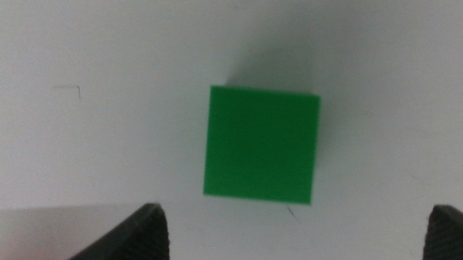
Projected onto the approach axis, the distance from the fingertips to the green cube near column 261, row 140 comes to 7.1 cm.
The green cube near column 261, row 140 is positioned to the gripper's left.
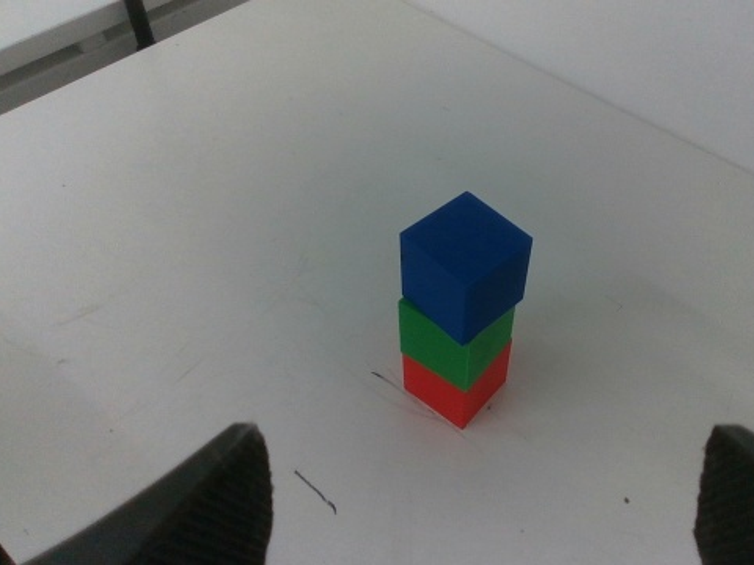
Projected onto the approach axis, the distance from the fingertips to the blue cube near column 467, row 250 comes to 23.2 cm.
